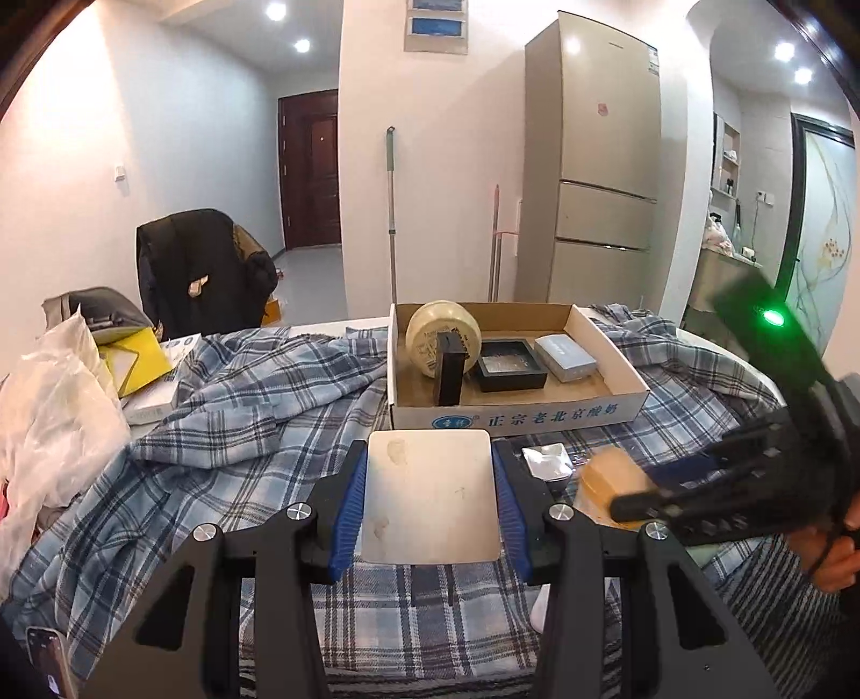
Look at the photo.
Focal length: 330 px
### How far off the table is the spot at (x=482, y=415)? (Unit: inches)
1.1

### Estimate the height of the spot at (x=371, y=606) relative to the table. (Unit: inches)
0.0

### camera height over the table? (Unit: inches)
7.8

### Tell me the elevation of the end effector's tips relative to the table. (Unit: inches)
3.8

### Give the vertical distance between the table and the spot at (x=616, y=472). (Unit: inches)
1.4

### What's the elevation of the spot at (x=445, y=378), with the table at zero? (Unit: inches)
1.7

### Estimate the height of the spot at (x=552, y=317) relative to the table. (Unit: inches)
0.8

